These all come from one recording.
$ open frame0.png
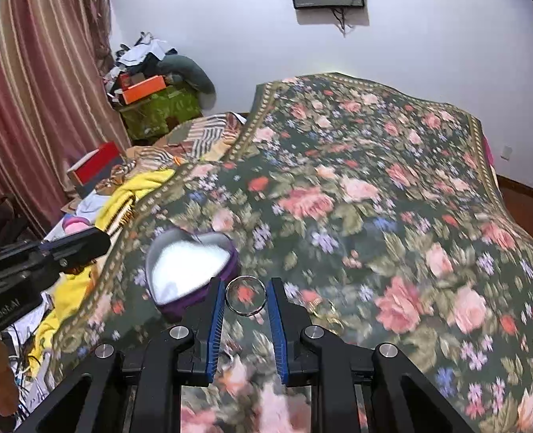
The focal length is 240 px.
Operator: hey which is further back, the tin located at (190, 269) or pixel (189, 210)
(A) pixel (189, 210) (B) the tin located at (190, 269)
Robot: (A) pixel (189, 210)
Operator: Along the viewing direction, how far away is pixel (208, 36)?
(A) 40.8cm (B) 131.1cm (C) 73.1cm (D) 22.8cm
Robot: (B) 131.1cm
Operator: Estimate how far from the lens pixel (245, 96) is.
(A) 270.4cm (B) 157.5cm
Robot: (B) 157.5cm
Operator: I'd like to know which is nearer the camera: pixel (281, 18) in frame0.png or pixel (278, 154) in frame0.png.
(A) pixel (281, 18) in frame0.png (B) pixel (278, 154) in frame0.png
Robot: (B) pixel (278, 154) in frame0.png
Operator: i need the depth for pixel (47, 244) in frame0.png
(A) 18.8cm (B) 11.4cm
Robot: (B) 11.4cm
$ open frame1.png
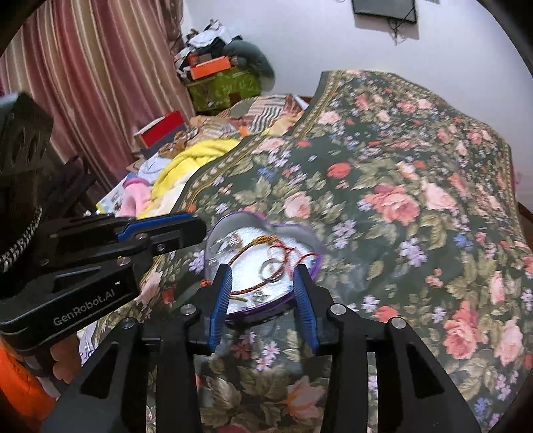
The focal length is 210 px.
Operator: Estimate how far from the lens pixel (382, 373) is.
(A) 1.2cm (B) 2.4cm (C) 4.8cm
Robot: (C) 4.8cm
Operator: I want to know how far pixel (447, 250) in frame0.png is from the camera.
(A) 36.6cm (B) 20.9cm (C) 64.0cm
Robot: (B) 20.9cm
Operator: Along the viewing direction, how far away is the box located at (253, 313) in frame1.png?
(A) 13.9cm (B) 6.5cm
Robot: (A) 13.9cm
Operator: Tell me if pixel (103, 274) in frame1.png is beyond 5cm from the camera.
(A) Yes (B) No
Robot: (A) Yes
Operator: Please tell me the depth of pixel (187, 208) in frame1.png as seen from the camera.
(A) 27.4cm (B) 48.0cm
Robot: (A) 27.4cm
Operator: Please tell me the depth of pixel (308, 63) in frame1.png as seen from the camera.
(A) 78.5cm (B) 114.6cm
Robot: (B) 114.6cm
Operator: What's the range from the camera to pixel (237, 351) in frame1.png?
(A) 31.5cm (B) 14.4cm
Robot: (B) 14.4cm
